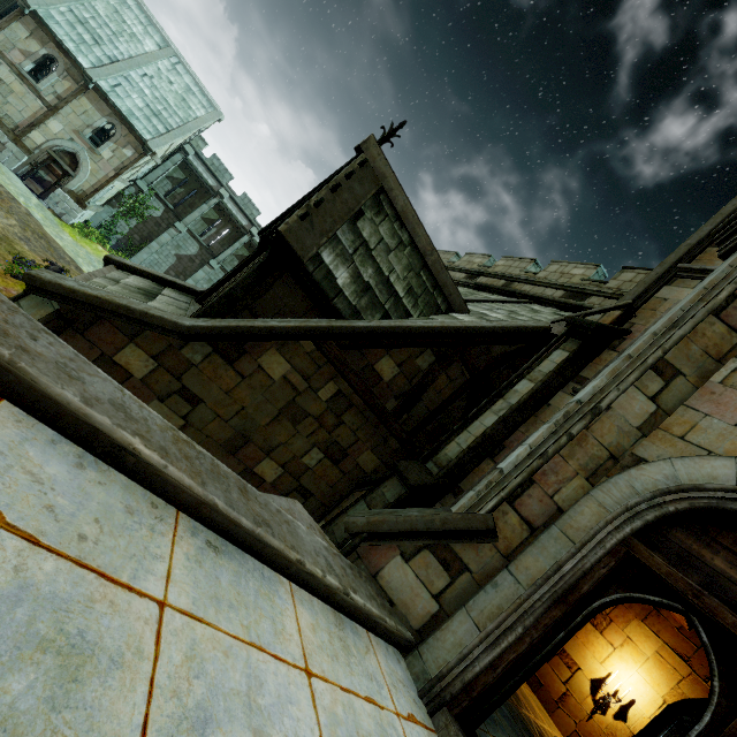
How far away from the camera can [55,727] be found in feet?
4.36

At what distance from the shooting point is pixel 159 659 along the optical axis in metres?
1.83

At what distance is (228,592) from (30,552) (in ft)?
4.28

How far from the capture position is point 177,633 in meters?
2.02

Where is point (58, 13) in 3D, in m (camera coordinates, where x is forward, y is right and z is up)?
(21.48, -18.09, 20.71)

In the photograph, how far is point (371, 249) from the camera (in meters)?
8.47

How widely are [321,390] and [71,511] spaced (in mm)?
5803

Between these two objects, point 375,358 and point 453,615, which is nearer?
point 453,615

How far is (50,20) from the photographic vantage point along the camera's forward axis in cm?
2105

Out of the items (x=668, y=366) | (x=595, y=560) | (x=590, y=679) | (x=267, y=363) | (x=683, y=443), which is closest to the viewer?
(x=595, y=560)

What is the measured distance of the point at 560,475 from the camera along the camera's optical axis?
4566 mm

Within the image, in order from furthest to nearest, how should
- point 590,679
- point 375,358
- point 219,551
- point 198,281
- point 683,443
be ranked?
point 198,281, point 590,679, point 375,358, point 683,443, point 219,551

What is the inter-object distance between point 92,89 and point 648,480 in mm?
32765

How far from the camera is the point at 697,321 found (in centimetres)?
474

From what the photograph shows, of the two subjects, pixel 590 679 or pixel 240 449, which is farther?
pixel 590 679

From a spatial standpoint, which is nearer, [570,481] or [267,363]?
[570,481]

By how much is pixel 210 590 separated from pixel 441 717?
3.00 meters

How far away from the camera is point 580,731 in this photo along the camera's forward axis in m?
8.07

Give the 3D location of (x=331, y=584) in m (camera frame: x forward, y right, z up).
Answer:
(3.54, -0.36, -2.07)

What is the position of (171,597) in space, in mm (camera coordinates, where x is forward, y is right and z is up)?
(2160, -1158, -1340)

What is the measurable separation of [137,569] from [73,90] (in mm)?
31840

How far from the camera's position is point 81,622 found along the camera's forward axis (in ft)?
5.42

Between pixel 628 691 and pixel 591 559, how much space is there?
716cm
